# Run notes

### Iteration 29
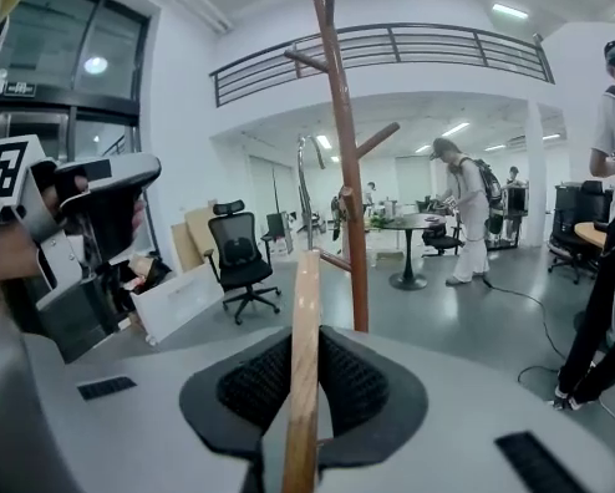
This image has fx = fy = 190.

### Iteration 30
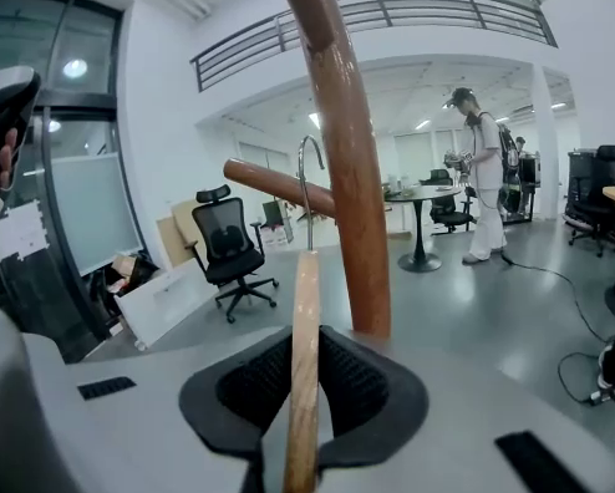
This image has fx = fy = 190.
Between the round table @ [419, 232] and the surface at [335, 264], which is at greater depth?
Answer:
the surface at [335, 264]
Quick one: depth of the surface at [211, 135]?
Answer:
approx. 3.0 m
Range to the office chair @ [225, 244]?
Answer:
approx. 1.9 m
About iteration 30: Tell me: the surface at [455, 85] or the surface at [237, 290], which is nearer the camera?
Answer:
the surface at [237, 290]
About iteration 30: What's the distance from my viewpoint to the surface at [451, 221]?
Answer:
approx. 2.5 m
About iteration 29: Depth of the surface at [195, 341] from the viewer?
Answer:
approx. 1.6 m
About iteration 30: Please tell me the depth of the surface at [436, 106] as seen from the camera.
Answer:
approx. 3.7 m
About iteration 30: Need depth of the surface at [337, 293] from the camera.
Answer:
approx. 1.9 m
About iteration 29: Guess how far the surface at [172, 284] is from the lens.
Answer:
approx. 1.8 m
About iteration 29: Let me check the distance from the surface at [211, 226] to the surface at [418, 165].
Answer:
approx. 8.2 m
